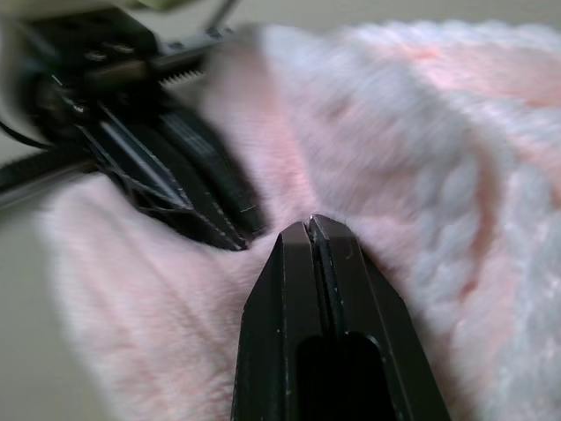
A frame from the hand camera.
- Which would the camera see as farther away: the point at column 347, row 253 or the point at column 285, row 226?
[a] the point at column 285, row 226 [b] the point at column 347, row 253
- a
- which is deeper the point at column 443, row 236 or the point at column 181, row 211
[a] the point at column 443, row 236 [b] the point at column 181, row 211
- b
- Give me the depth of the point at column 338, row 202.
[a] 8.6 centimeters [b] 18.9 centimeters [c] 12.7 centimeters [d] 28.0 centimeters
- a
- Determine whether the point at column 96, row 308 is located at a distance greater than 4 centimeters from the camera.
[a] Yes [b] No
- a
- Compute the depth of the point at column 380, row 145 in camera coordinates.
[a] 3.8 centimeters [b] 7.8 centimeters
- b
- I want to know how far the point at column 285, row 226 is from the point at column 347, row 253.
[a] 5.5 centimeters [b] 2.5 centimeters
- b
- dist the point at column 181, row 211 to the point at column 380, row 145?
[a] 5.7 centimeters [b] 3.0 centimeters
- a
